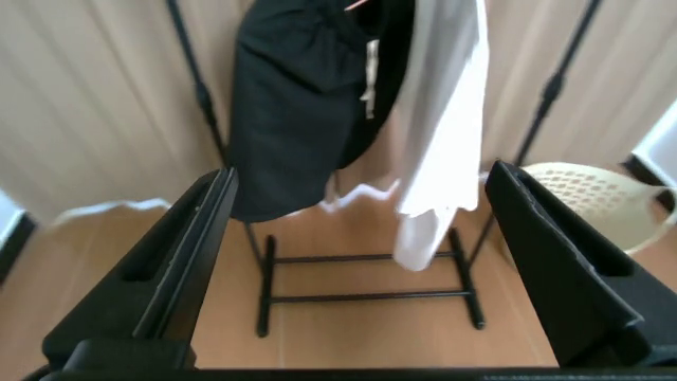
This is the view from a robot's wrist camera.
Q: How far back from the lens is the spot at (18, 321)? Measure in m. Roughly is fine.
A: That's 1.2 m.
Q: distance the spot at (314, 243) and the spot at (581, 196)
Measure in m. Roughly is fine.
A: It's about 1.1 m.
Q: How far does the camera sit from the spot at (394, 336)? Measure in m. Roughly is fine.
A: The depth is 1.2 m.
Q: Looking from the camera, how much further away is the spot at (476, 264) than the spot at (94, 53)? Measure in m. Roughly is fine.
A: Depth difference is 0.4 m.
Q: Estimate how far from the lens the spot at (581, 196) is. Measure in m. Roughly is fine.
A: 1.3 m, roughly.
